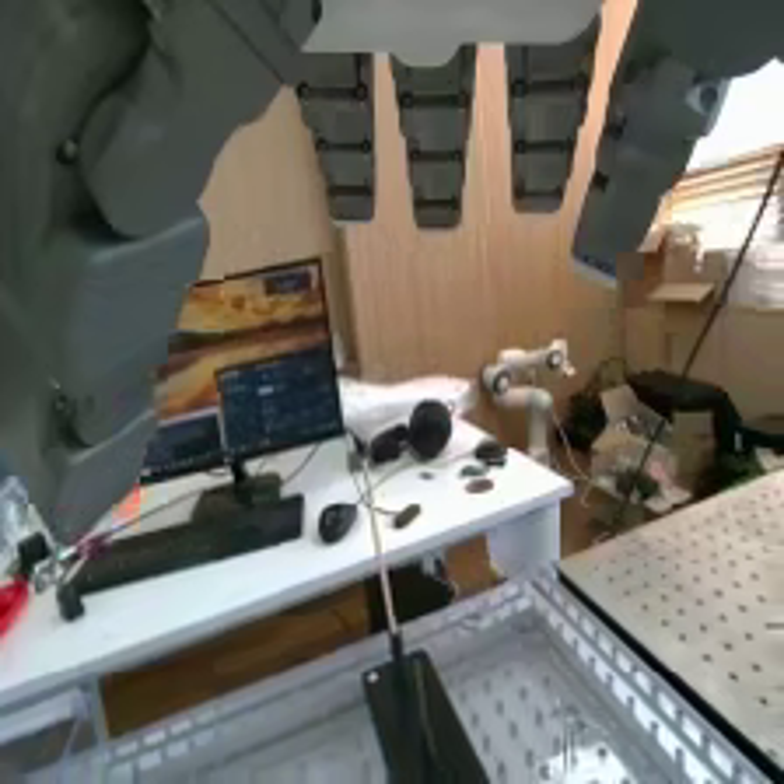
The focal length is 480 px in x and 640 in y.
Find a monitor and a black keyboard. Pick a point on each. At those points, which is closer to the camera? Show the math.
Monitor: at (250, 372), depth ≈ 109.7 cm
Black keyboard: at (190, 544), depth ≈ 93.9 cm
Depths: 93.9 < 109.7
Closer to the camera: black keyboard
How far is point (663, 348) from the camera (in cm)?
304.3
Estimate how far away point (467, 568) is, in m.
2.056
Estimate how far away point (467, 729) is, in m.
0.408
